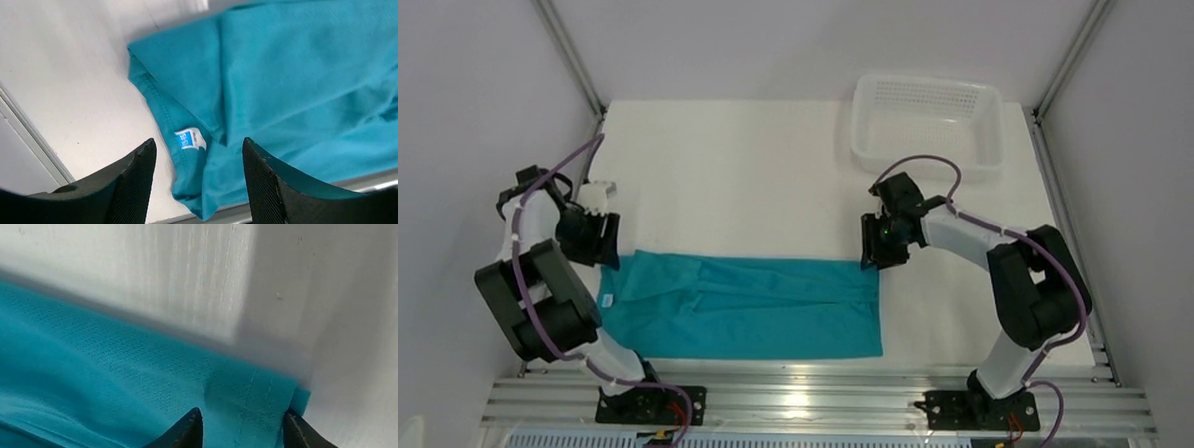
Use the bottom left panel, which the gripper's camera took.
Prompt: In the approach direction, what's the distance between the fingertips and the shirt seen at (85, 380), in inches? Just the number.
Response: 0.9

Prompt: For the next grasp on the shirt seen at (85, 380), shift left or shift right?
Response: left

